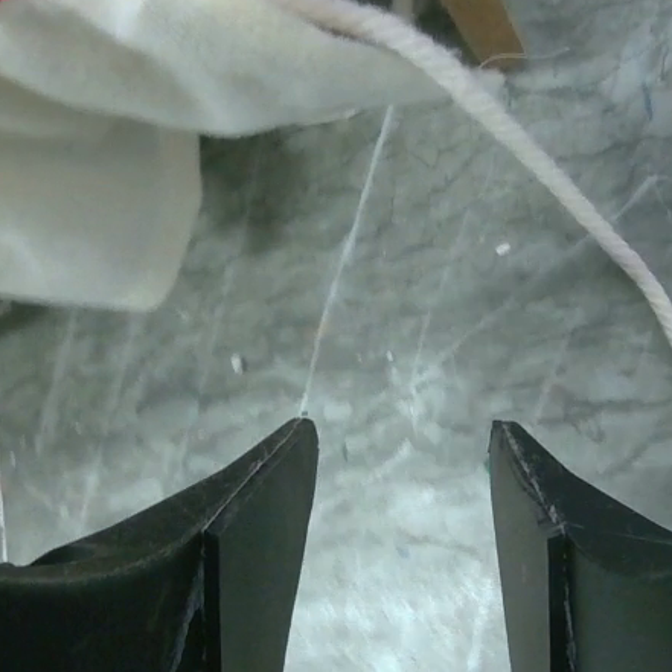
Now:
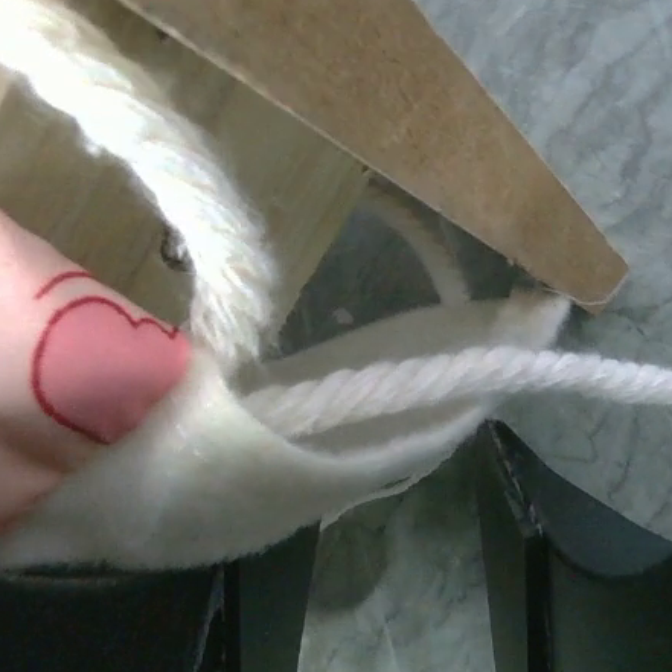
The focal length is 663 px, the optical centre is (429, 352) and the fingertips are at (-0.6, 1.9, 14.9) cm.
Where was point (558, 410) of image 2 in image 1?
[431, 124]
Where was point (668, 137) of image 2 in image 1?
out of view
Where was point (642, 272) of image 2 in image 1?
[534, 64]
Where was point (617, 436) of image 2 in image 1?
[456, 160]
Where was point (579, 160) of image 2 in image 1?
out of view
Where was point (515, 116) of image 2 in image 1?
out of view
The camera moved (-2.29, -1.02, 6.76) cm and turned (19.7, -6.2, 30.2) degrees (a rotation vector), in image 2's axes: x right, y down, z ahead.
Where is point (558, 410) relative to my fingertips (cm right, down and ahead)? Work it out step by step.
Match in image 1: (431, 124)
Lens distortion: small
With the camera's turn undone = (431, 124) rotated by (-19.7, 6.2, -30.2) degrees = (447, 361)
Parallax in x = 447 - 558 = -111 px
Pixels from centre = 447 - 429 = 18 px
Depth = (focal length * move right - pixels from centre * move ahead) / parallax = (663 * (-2.29) - 18 * 6.76) / (-111) = (-1518.27 - 121.68) / (-111) = -1639.95 / (-111) = 14.8 cm
Right of the camera = (x - centre x) * depth / focal length = (558 - 429) * 14.8 / 663 = 2.9 cm
Down from the camera = (y - centre y) * depth / focal length = (410 - 352) * 14.8 / 663 = 1.3 cm
Offset = (right, down, depth) - fingertips = (2.9, 1.3, 14.8) - (-0.6, 1.9, 14.9) = (3.5, -0.6, -0.1) cm
Is that point where the fingertips would close? maybe
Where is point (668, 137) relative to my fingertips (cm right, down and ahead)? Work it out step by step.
Match in image 1: out of view, so can't triangulate
Depth by eye ~ 14.4 cm
Right of the camera = (x - centre x) * depth / focal length = (668 - 429) * 14.4 / 663 = 5.2 cm
Down from the camera = (y - centre y) * depth / focal length = (137 - 352) * 14.4 / 663 = -4.7 cm
Offset = (right, down, depth) - fingertips = (5.2, -4.7, 14.4) - (-0.6, 1.9, 14.9) = (5.8, -6.6, -0.5) cm
Is that point where the fingertips would close? no
